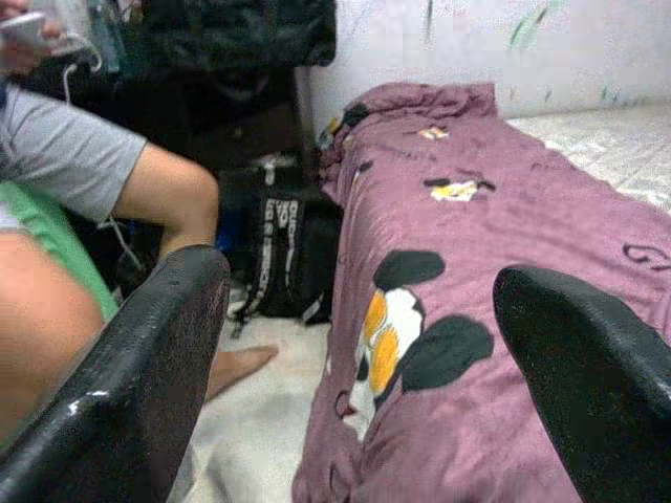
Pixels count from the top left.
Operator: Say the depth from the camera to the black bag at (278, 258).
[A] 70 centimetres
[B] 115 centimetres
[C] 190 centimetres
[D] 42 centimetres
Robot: B
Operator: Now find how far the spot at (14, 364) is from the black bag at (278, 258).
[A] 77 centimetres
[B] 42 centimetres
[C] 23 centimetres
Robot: A
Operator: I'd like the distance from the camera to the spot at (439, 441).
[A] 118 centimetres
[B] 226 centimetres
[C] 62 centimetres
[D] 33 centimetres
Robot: D
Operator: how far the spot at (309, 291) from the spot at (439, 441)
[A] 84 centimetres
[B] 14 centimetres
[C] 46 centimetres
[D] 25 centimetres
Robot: A
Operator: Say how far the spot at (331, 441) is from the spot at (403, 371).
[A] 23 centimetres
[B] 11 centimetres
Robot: A
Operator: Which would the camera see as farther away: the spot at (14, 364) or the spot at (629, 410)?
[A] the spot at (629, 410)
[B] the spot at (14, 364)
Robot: B
